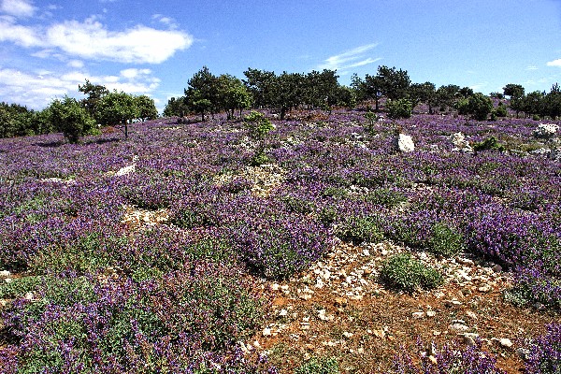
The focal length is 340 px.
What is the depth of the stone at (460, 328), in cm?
503.3
